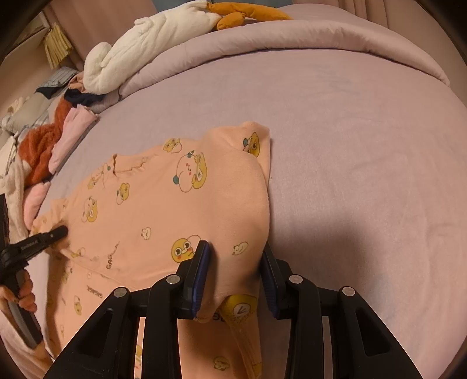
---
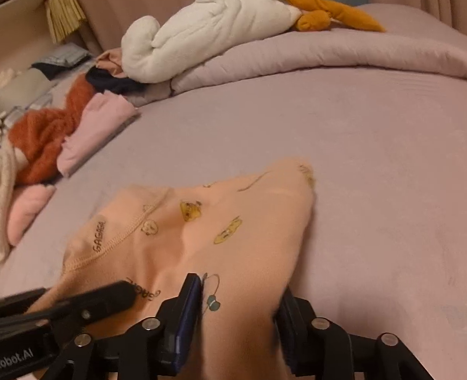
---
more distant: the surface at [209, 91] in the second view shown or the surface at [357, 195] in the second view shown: the surface at [209, 91] in the second view shown
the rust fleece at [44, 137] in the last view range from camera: 50.3 centimeters
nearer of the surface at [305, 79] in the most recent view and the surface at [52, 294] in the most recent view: the surface at [52, 294] in the most recent view
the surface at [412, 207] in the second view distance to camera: 16.5 centimeters
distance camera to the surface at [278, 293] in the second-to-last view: 6.9 centimeters
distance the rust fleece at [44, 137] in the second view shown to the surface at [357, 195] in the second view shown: 73.9 centimeters
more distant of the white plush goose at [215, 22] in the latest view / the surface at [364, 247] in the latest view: the white plush goose at [215, 22] in the latest view
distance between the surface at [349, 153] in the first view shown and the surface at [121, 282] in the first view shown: 23.7 centimeters
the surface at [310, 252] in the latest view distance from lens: 17.2 centimeters
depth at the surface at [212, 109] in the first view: 22.3 centimeters
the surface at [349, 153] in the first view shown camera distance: 13.1 centimeters
